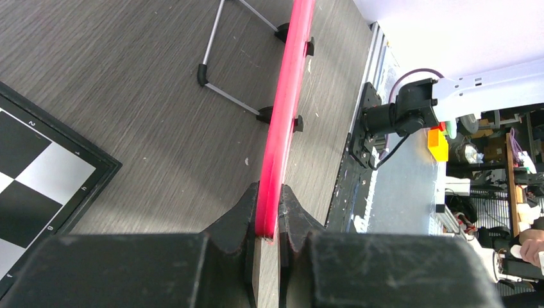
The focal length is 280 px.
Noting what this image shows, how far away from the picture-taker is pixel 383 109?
56.1 cm

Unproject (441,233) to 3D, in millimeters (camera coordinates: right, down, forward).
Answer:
(546, 248, 882)

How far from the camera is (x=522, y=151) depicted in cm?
258.5

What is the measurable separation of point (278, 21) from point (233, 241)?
44.7 centimetres

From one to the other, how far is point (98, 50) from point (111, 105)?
0.175ft

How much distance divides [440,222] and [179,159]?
35.03 inches

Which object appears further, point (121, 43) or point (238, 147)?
point (238, 147)

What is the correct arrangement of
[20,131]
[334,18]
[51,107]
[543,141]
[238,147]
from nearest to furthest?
1. [20,131]
2. [51,107]
3. [238,147]
4. [334,18]
5. [543,141]

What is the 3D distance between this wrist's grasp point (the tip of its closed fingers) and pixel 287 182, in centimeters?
27.1

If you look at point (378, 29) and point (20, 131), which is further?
point (378, 29)

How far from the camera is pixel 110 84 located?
264mm

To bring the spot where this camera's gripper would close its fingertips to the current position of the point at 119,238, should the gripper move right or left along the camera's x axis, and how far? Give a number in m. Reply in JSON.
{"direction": "left", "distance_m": 0.017}

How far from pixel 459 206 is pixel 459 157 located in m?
0.786

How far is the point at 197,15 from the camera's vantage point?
341 mm

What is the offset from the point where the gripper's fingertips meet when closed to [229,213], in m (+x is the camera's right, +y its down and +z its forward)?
(-0.013, 0.003, -0.050)

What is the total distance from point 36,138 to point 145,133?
3.54 inches

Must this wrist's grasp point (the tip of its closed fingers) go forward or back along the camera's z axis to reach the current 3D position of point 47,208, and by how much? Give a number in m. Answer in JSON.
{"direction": "forward", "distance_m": 0.057}

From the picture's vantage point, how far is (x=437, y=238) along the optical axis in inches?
1.35

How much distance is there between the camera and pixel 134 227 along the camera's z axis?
26.4 cm

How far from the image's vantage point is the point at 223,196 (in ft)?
1.111

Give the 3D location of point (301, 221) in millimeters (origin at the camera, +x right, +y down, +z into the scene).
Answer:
(10, 22, 91)

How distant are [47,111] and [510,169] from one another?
3.262 meters

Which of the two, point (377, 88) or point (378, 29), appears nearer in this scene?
point (377, 88)

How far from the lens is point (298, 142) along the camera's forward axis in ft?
1.472

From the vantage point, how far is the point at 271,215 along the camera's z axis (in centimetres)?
10.6

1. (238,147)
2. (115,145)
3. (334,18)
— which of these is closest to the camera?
(115,145)

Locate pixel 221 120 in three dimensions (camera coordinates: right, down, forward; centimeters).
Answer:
(-6.4, -4.4, 34.8)
